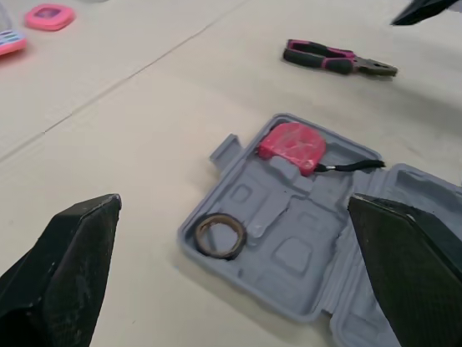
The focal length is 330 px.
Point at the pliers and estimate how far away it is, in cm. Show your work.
Pixel: (335, 58)
Edge pixels: (284, 49), (396, 72)
Size in pixels = sqrt((396 - 284)**2 + (72 - 49)**2) = 114 px
True size ~ 15.3 cm
Depth = focal length * true size / size in pixels = 330 * 15.3 / 114 = 44.3 cm
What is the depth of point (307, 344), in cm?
22.7
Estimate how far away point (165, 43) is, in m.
0.486
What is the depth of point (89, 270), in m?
0.074
